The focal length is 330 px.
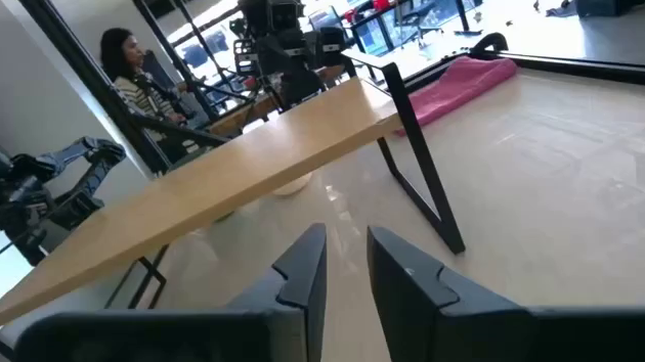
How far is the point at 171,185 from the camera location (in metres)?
0.372

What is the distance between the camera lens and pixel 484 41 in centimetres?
70.5

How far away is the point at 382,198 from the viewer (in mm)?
434

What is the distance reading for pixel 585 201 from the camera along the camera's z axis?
289 millimetres

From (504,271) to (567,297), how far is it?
46 mm

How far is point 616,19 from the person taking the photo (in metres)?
2.449

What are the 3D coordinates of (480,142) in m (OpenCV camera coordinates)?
(0.211, -0.051, 0.442)

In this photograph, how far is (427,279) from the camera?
0.226ft

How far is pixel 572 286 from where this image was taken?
23.4 centimetres

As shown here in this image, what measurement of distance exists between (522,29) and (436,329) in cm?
400.2

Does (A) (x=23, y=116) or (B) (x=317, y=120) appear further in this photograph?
(A) (x=23, y=116)

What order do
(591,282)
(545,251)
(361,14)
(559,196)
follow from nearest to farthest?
(591,282)
(545,251)
(559,196)
(361,14)

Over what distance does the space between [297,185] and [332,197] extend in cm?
11.5

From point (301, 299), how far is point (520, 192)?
1.116 feet

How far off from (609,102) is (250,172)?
42.0cm

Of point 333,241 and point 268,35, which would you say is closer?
point 333,241

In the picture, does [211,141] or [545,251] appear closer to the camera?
[545,251]

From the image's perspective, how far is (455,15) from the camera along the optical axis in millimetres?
4169

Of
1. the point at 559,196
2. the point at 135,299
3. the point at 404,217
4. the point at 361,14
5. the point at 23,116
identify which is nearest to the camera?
the point at 559,196

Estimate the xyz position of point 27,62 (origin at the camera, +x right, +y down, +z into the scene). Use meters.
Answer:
(-2.646, -1.059, 2.973)

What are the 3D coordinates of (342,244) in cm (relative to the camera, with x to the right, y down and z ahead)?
(2.4, 7.5, 39.2)

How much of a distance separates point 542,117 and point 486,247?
0.779ft

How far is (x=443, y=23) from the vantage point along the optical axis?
4190 mm
